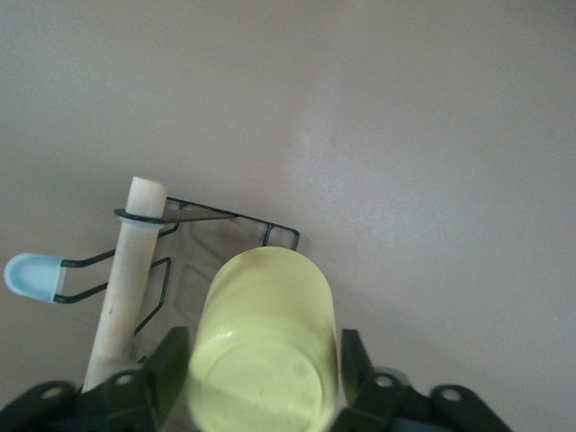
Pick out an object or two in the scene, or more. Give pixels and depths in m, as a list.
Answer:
- small yellow plastic cup (266, 346): 0.123 m

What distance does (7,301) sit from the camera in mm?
313

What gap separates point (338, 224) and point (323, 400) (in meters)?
0.191

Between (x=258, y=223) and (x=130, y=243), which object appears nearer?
(x=130, y=243)

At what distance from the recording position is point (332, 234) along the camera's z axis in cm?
30.5

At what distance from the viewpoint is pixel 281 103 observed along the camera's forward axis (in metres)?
0.306

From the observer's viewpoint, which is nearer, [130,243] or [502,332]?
[130,243]

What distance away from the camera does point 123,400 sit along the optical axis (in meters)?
0.103

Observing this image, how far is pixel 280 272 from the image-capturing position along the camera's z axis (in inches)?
6.38

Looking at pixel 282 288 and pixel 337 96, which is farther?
pixel 337 96

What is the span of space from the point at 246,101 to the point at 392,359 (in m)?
0.261

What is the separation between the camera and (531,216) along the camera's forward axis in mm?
300

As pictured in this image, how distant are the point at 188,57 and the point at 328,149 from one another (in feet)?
0.490

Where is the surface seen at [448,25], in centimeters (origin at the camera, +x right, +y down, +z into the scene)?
(13.8, -16.8, 30.1)

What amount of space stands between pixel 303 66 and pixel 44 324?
0.329 m

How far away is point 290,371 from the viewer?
0.406 feet

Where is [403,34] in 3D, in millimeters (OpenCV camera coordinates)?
(99, -160, 302)

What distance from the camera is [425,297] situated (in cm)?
30.3
